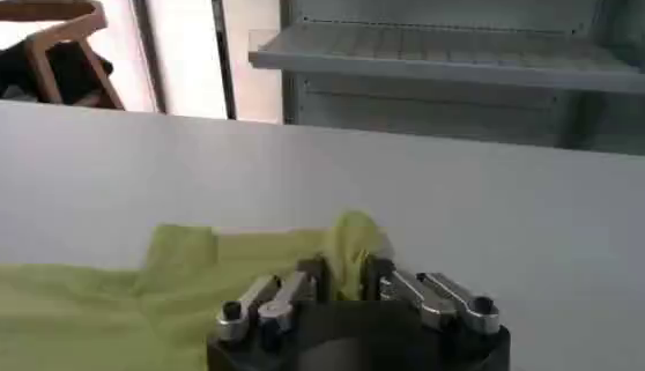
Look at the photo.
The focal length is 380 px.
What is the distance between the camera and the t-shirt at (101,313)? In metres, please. 0.204 m
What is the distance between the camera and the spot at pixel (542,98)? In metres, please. 1.154 m
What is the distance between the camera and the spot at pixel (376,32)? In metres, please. 1.077 m
